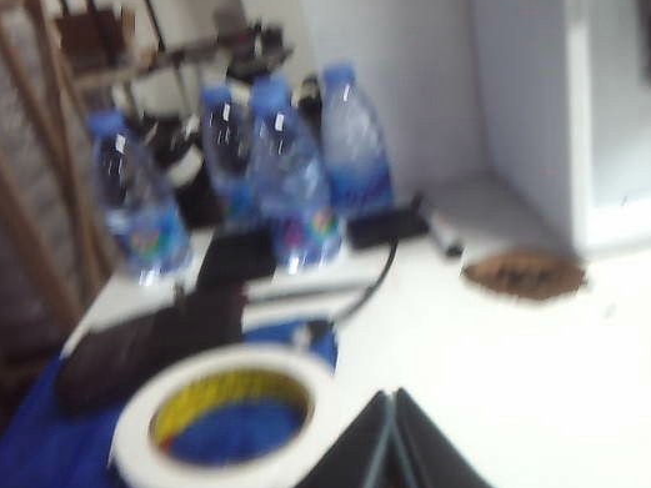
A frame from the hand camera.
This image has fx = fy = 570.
Input: What would a ruler say the bottle at 135,197 is, lengthwise?
Options: 0.164 metres | 0.285 metres
Output: 0.164 metres
Input: Checking: how far is the bottle at 135,197 from my camera right now?
Options: 1.015 metres | 1.864 metres | 0.553 metres
Output: 0.553 metres
